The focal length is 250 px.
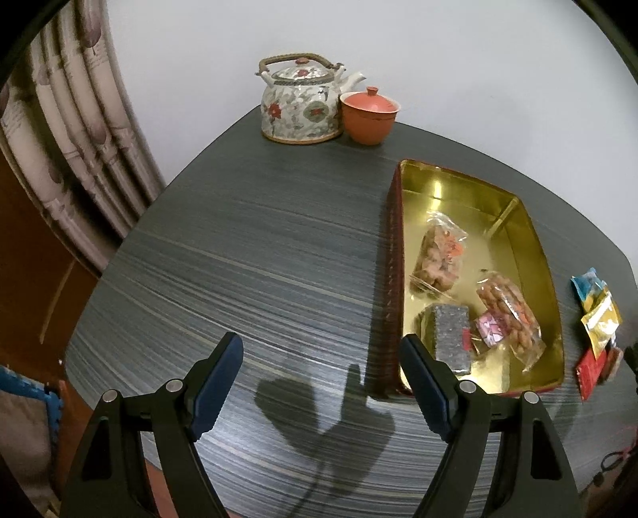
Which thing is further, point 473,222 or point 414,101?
point 414,101

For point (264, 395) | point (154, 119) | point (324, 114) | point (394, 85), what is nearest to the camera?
point (264, 395)

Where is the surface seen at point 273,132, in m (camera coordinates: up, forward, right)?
(0.210, 0.328, -0.072)

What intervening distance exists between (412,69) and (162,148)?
0.767m

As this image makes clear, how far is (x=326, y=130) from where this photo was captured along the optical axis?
1.071ft

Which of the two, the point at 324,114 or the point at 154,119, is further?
the point at 154,119

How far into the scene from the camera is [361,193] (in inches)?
11.17

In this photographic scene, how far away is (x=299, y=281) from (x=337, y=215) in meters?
0.089

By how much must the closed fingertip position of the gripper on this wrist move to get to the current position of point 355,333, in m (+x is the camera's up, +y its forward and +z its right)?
(-0.017, 0.067, 0.029)

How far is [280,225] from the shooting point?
0.831ft

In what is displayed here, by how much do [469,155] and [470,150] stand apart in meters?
0.027

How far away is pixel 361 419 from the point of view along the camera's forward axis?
0.527 ft

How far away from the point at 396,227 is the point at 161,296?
0.768ft

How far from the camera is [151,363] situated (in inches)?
6.77

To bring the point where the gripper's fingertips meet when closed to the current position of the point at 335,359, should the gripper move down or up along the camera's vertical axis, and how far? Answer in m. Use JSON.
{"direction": "down", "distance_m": 0.036}

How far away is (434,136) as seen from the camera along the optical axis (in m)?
0.387

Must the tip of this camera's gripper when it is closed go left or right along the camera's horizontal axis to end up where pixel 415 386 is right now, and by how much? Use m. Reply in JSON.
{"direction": "right", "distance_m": 0.039}

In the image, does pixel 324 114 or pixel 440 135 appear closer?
pixel 324 114

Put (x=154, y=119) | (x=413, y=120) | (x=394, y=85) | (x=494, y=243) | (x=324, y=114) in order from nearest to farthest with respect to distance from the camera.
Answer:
(x=494, y=243) < (x=324, y=114) < (x=394, y=85) < (x=413, y=120) < (x=154, y=119)

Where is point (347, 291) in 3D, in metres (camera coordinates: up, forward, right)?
(-0.019, 0.217, 0.024)

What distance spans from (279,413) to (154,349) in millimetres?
127

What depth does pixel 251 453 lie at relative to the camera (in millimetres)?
143

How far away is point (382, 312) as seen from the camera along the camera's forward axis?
20.7 centimetres

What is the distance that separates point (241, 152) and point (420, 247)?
28.5 centimetres

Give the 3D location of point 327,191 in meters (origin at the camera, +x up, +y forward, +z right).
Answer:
(0.093, 0.283, 0.008)

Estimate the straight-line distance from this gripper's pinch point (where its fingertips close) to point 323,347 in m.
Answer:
0.066

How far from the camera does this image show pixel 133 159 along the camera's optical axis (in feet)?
1.943
